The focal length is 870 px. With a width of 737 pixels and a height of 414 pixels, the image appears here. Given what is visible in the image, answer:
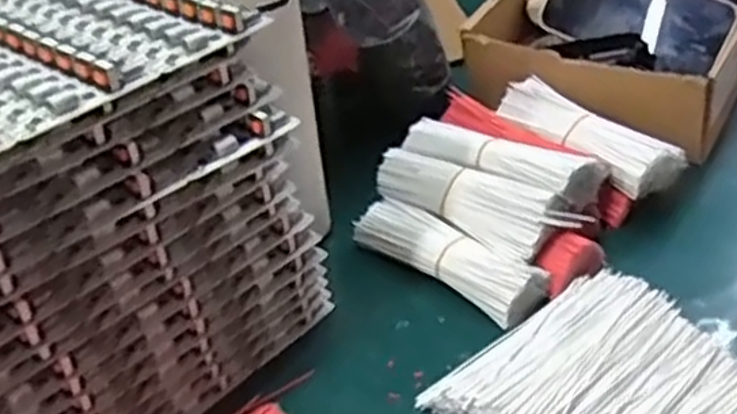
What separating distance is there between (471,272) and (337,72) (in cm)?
22.3

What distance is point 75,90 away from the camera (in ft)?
1.324

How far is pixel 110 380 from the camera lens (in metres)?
0.477

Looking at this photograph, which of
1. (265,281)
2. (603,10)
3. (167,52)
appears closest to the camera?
(167,52)

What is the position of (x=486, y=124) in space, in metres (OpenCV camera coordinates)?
(0.093, -0.065, 0.681)

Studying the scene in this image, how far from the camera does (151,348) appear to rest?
490mm

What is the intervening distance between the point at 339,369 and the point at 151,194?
0.189 m

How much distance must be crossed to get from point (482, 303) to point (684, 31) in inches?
12.69

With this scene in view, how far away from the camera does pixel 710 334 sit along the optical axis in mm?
538

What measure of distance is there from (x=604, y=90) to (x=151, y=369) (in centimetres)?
41.3

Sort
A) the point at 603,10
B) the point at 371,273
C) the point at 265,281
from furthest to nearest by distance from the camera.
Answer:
1. the point at 603,10
2. the point at 371,273
3. the point at 265,281

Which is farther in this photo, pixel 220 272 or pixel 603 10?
pixel 603 10

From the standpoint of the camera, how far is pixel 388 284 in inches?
24.48

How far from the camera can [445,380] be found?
1.735 ft

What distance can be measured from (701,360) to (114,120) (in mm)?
360

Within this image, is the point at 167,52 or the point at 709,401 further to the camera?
the point at 709,401

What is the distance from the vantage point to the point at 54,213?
1.339 feet

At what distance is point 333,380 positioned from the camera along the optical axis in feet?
1.812

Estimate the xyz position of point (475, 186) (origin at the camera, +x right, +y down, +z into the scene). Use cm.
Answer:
(7.6, -1.4, 61.5)

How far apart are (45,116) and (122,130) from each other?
0.150ft

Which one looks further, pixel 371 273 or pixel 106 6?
pixel 371 273

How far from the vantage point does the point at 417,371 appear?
0.549 m

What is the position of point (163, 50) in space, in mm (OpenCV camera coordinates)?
(-100, -77, 438)
